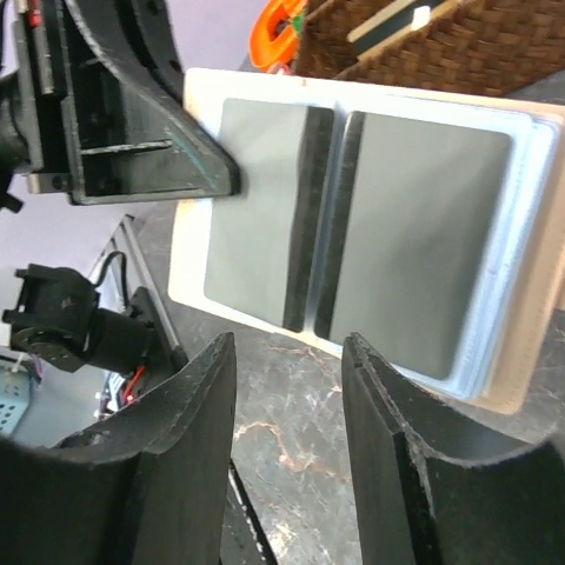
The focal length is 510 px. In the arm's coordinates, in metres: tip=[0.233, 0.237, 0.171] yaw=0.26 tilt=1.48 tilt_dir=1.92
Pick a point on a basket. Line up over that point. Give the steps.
Basket: pixel (489, 47)
Going straight down, the gripper lands at: (525, 442)
Gap right in the picture ≈ 0.051 m (measured parallel to the ground, though from here the point appears left of the landing spot)
Gap up in the picture ≈ 0.213 m
Picture right, in the arm's axes = (cos(yaw), sin(yaw)) = (cos(0.26), sin(0.26)) = (0.966, 0.257)
Picture up, in the arm's axes = (-sin(yaw), cos(yaw)) = (-0.257, 0.966)
Move = gap right × picture right + gap up × picture up = 0.051 × (0.966, 0.257) + 0.213 × (-0.257, 0.966) = (-0.005, 0.219) m
Target = tip + move = (0.233, 0.237) + (-0.005, 0.219) = (0.228, 0.456) m
Length of the move = √((-0.005)² + 0.219²) = 0.219 m
Lined up before moving (within 0.02 m)? 0.219 ≥ 0.02, so no
